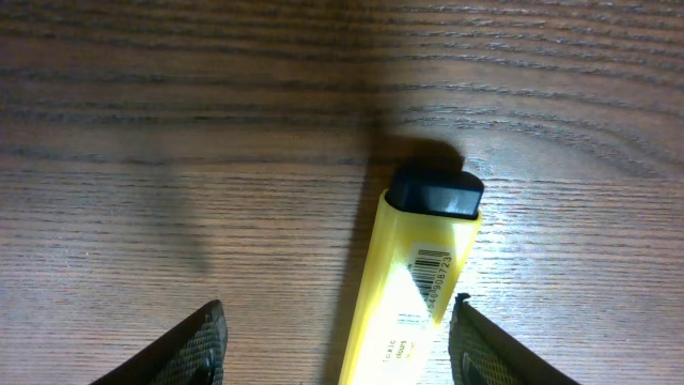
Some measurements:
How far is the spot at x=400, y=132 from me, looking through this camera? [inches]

In camera coordinates, the spot at x=400, y=132 has a depth of 3.4 inches.

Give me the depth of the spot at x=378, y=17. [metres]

From the lens, the spot at x=378, y=17 is about 0.075 metres away.

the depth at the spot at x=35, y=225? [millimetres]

Measured from the camera, the spot at x=35, y=225 is 96 millimetres away.

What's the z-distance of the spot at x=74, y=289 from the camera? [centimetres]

In this image, the depth of the spot at x=74, y=289 is roughly 10.7 centimetres.

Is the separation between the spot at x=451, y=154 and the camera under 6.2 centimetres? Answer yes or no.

No.

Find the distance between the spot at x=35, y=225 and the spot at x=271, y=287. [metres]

In the real scene, the spot at x=35, y=225 and the spot at x=271, y=287 are separated by 0.068 metres, point to point.

